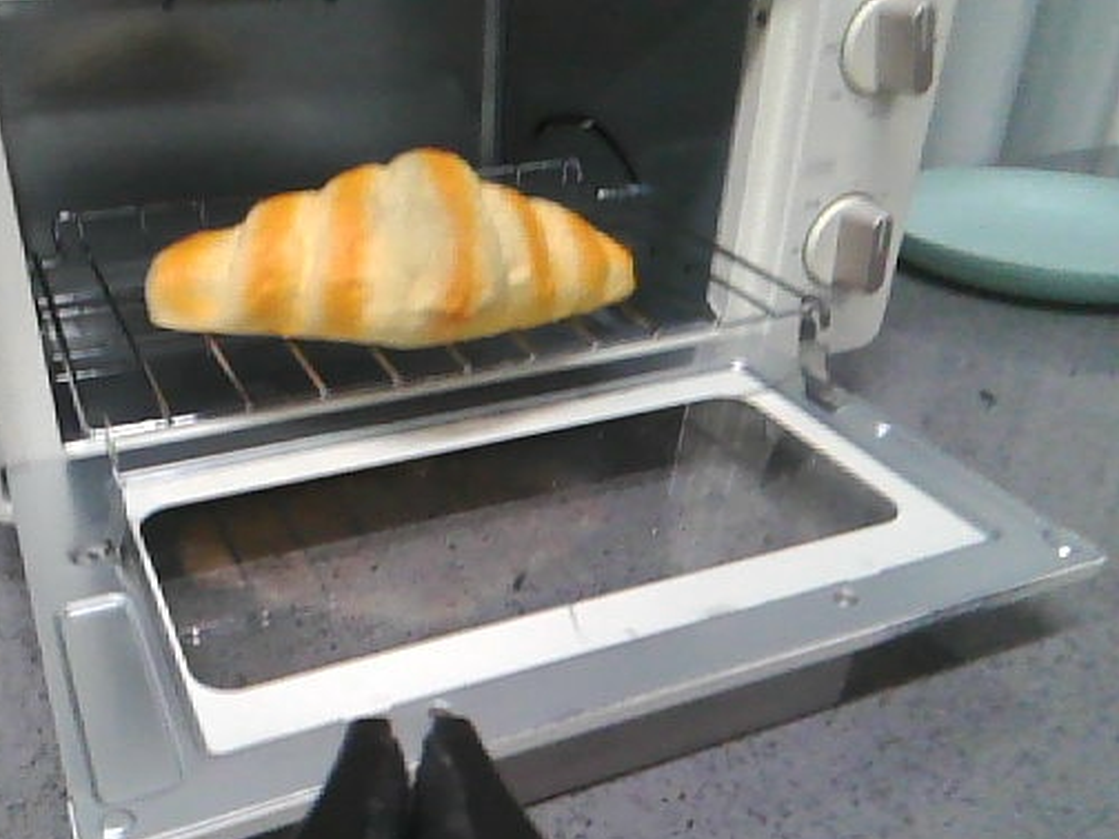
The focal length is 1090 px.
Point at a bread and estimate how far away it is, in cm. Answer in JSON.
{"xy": [407, 254], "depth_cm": 31.3}
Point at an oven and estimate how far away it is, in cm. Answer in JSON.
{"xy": [616, 536], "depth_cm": 38.1}
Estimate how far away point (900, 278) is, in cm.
59.2
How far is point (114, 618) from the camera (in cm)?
28.7
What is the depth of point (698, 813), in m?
0.275
